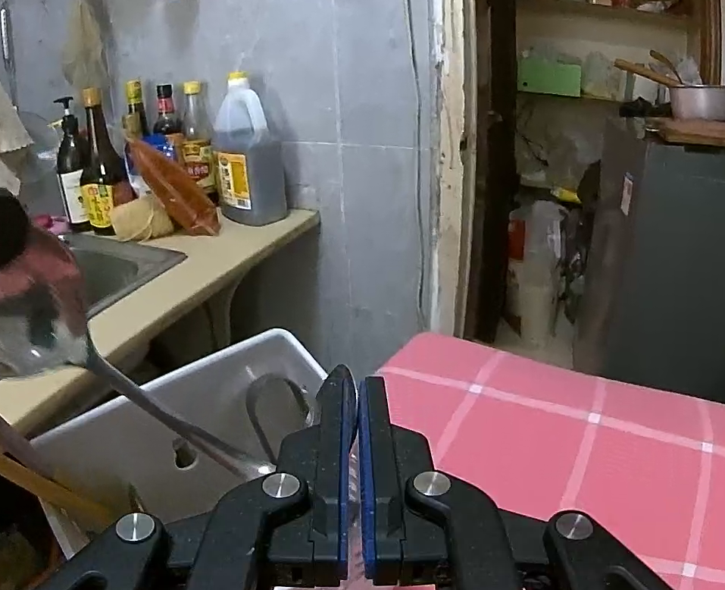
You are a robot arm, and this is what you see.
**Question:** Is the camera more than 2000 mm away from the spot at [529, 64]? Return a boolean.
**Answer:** False

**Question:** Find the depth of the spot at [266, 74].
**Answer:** Around 711 mm.

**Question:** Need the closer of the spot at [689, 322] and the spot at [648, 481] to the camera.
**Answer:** The spot at [648, 481].

